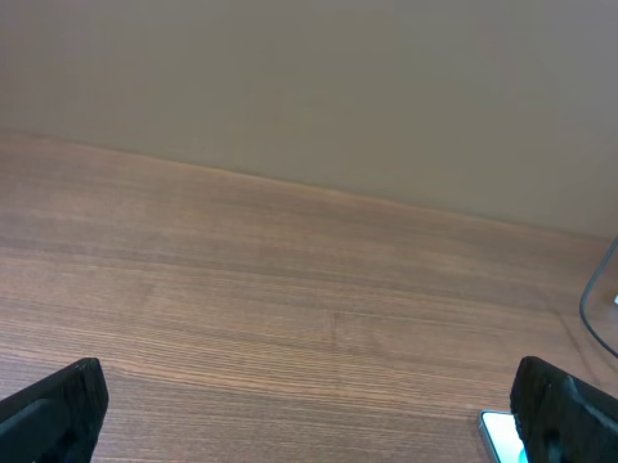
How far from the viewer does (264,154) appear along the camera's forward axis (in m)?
0.607

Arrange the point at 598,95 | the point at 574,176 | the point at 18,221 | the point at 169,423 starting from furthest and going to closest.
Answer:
the point at 574,176 → the point at 598,95 → the point at 18,221 → the point at 169,423

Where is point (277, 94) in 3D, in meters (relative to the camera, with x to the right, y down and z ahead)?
(-0.043, -0.185, 0.565)

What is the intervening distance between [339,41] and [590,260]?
0.483m

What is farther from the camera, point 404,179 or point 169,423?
point 404,179

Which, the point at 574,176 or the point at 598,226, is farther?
the point at 598,226

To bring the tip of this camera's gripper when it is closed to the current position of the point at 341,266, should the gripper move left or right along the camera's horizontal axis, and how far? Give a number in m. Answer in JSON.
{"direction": "right", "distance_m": 0.036}

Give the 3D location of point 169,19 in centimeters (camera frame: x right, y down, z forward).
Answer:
(-17.3, -26.2, 51.4)

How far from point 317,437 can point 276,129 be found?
42.5cm

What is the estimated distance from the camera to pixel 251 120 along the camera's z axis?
0.581 metres

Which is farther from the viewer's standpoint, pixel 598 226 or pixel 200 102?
pixel 598 226

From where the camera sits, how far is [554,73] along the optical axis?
0.560m

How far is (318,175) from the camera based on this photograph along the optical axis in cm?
62.7

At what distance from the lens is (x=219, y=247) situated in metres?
0.440

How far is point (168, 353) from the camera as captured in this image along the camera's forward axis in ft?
1.011

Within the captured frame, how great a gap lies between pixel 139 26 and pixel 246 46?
133 millimetres

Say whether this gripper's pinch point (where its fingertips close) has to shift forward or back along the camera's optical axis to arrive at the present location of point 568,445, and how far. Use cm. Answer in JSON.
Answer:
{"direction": "back", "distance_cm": 1.8}

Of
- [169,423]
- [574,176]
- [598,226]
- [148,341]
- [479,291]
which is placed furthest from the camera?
[598,226]

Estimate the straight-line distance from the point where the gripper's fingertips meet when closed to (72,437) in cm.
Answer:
4.9

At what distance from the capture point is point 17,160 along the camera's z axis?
511 mm

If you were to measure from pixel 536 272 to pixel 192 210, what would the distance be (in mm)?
446

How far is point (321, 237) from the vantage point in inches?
19.78

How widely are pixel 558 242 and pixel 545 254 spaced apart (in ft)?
0.227

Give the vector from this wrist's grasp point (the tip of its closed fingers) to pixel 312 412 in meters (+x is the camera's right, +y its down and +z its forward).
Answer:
(0.002, 0.092, 0.195)

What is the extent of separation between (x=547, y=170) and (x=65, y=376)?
700 millimetres

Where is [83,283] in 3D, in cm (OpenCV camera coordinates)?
(-19.1, 4.4, 35.3)

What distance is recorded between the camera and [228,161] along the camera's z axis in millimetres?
611
